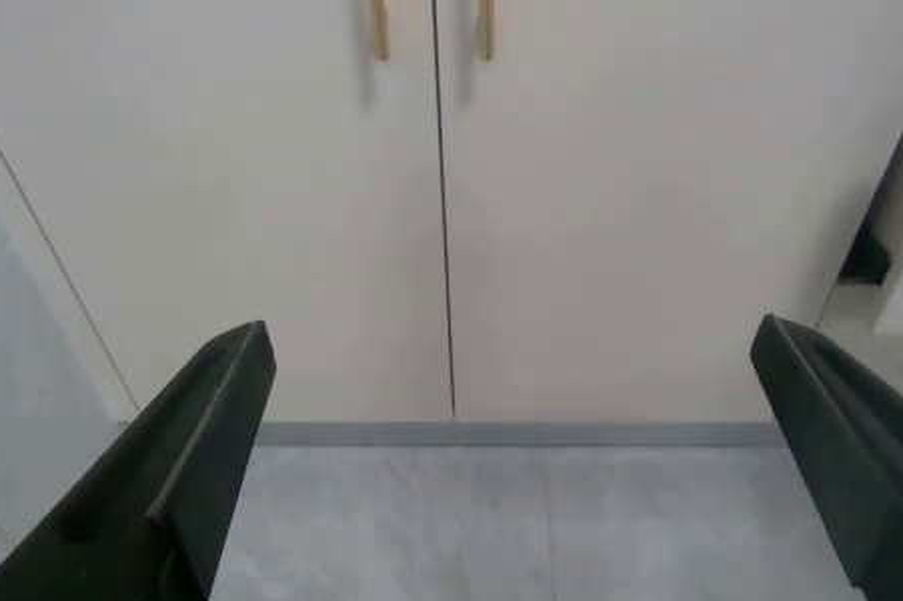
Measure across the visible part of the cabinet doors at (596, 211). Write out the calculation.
Physical span ~ 36.8 cm
Edge pixels: (447, 211), (863, 211)
Apparent span = 863 - 447 = 416 px
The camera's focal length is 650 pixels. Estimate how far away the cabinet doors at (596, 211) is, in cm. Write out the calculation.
Distance from the camera = focal length * physical span / apparent span = 650 * 36.8 / 416 = 57.5 cm
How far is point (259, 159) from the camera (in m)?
0.535
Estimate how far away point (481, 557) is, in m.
0.779
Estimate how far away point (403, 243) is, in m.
0.594
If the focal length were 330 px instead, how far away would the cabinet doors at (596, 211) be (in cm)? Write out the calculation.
Distance from the camera = focal length * physical span / apparent span = 330 * 36.8 / 416 = 29.2 cm
